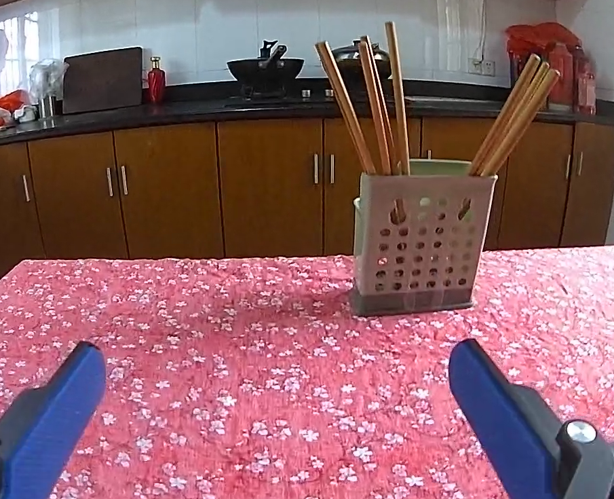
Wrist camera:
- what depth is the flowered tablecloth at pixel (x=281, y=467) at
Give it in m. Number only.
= 0.24
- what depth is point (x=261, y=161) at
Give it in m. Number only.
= 1.46
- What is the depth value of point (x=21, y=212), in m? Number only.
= 1.40
